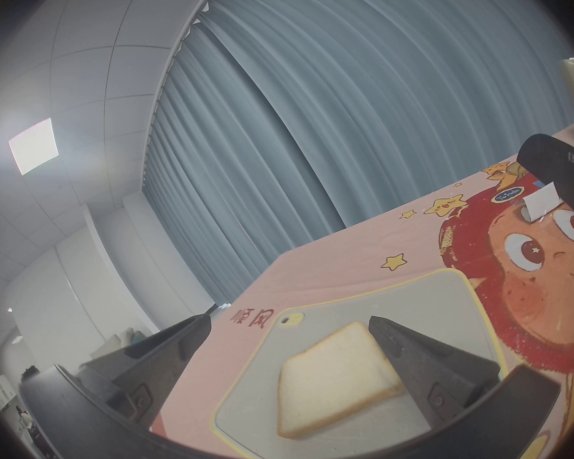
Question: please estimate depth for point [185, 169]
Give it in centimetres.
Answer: 161.3 centimetres

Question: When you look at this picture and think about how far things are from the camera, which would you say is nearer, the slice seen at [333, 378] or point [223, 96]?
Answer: the slice seen at [333, 378]

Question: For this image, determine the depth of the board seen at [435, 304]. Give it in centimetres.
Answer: 11.1 centimetres

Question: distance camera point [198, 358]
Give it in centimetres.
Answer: 25.1 centimetres

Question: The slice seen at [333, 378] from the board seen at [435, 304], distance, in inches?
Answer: 4.3 inches

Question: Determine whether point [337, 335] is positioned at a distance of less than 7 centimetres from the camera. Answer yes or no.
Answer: no

